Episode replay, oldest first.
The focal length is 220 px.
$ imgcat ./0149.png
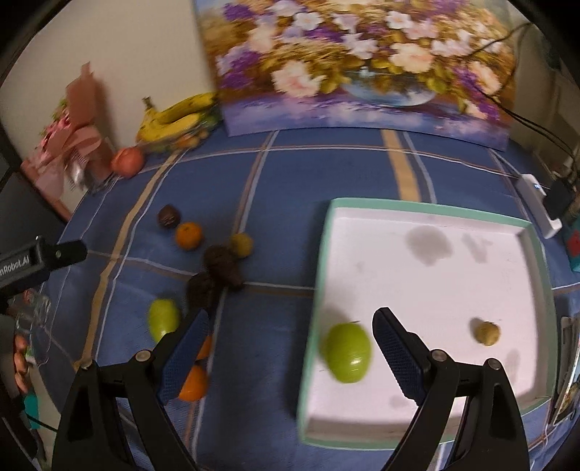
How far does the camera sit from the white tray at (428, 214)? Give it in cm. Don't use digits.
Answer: twenty-one centimetres
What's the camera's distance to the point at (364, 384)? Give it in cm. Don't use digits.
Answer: sixteen centimetres
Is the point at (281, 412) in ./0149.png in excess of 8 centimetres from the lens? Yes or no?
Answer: yes
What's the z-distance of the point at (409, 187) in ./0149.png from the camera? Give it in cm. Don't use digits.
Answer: twenty-five centimetres
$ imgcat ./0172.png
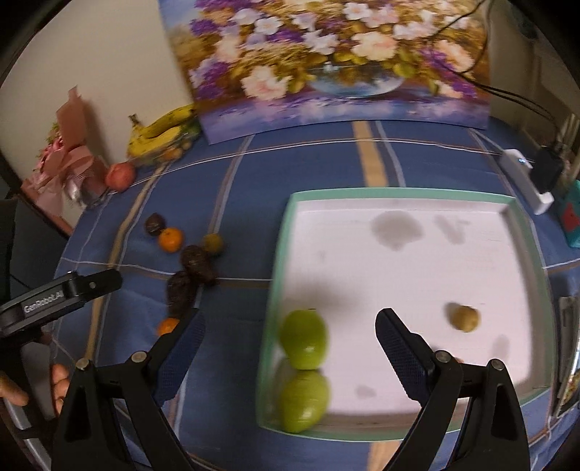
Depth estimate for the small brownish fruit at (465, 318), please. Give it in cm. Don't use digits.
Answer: fourteen centimetres
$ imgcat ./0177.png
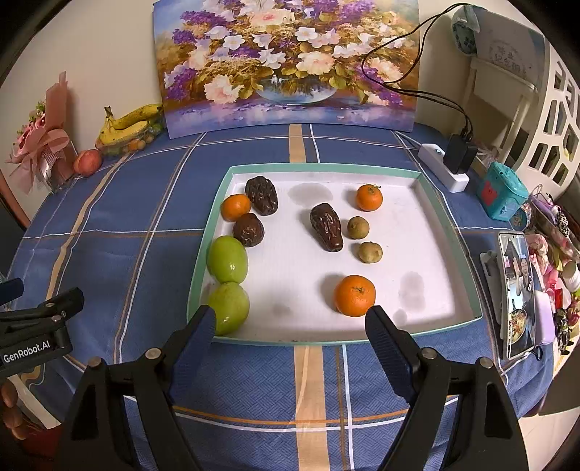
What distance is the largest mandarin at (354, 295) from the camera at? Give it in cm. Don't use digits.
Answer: eighteen centimetres
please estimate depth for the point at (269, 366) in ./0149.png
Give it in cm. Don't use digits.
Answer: eighteen centimetres
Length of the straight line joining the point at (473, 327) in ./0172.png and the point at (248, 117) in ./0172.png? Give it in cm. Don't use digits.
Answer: forty-six centimetres
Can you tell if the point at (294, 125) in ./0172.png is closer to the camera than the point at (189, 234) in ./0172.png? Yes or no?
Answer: no
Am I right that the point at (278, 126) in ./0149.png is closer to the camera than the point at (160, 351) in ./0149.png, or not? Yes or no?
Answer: no
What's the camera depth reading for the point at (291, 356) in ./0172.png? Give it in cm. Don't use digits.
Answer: sixteen centimetres
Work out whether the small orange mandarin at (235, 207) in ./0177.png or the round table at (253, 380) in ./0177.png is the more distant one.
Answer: the small orange mandarin
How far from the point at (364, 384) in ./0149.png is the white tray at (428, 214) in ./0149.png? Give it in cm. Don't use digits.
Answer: nineteen centimetres
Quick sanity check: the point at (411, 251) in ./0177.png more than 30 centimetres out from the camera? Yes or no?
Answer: no
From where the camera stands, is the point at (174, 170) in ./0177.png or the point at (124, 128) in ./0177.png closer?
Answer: the point at (174, 170) in ./0177.png
